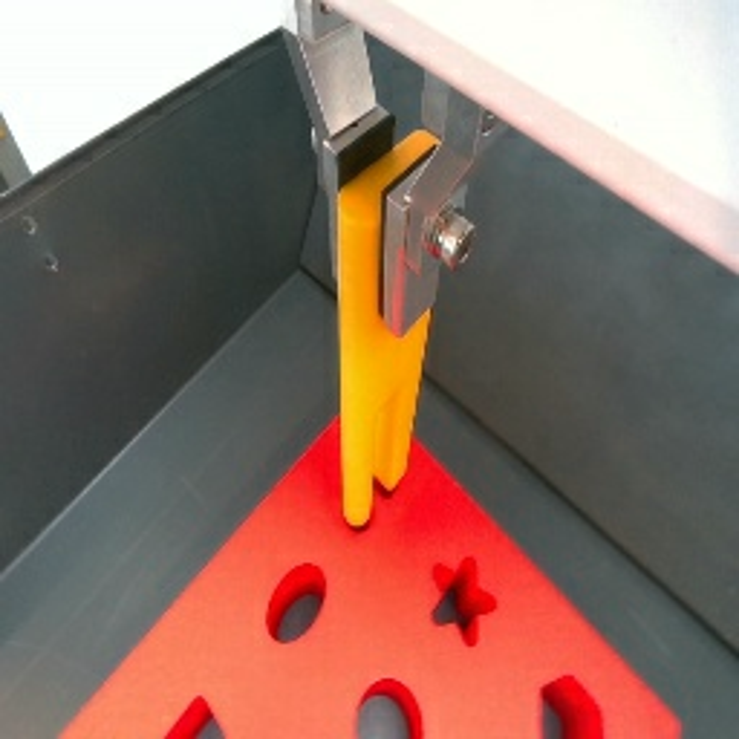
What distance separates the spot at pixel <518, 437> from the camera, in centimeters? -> About 35.1 centimeters from the camera.
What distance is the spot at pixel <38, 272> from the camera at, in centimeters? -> Close to 26.4 centimeters.
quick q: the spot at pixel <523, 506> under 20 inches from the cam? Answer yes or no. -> Yes
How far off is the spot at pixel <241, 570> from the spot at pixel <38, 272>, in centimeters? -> Around 17.8 centimeters, point to point.
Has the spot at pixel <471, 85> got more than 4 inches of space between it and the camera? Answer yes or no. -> No
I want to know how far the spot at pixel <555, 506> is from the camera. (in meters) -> Estimated at 0.340 meters.
